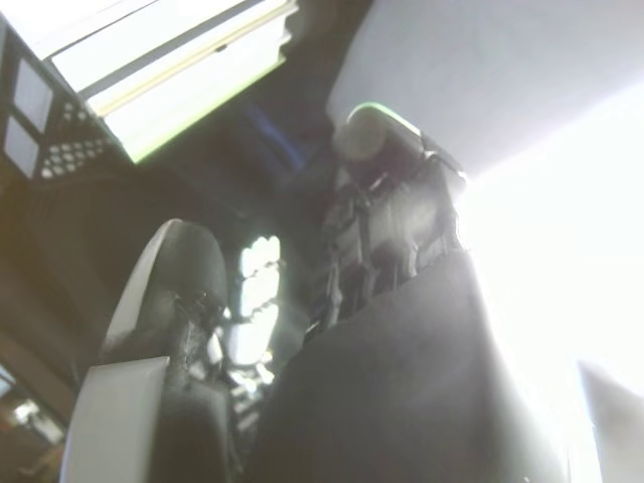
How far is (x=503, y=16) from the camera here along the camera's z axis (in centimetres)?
22.9

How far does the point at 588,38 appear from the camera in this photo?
203 mm

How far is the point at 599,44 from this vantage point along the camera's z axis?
20.1 cm
